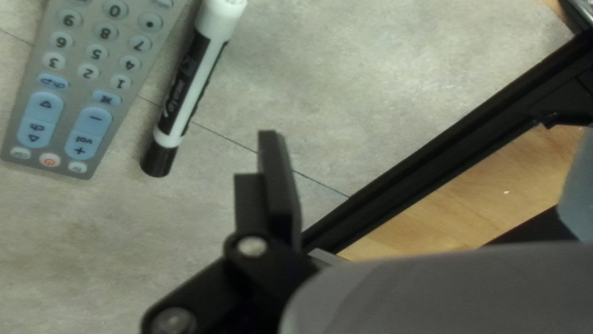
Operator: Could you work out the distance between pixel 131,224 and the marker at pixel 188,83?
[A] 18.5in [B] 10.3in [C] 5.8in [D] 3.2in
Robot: [C] 5.8in
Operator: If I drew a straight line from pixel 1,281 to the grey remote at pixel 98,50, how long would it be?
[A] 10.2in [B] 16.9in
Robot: [A] 10.2in
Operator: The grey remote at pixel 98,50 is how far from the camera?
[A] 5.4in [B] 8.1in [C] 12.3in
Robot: [B] 8.1in
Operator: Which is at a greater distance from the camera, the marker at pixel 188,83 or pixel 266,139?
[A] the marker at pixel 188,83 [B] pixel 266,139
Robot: [A] the marker at pixel 188,83
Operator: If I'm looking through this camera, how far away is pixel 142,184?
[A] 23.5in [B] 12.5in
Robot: [B] 12.5in
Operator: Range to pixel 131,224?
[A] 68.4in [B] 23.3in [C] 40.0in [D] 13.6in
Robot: [D] 13.6in
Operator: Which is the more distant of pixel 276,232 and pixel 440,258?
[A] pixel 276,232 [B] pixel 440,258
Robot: [A] pixel 276,232
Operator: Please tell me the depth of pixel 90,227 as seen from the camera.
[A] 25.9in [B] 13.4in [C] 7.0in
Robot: [B] 13.4in
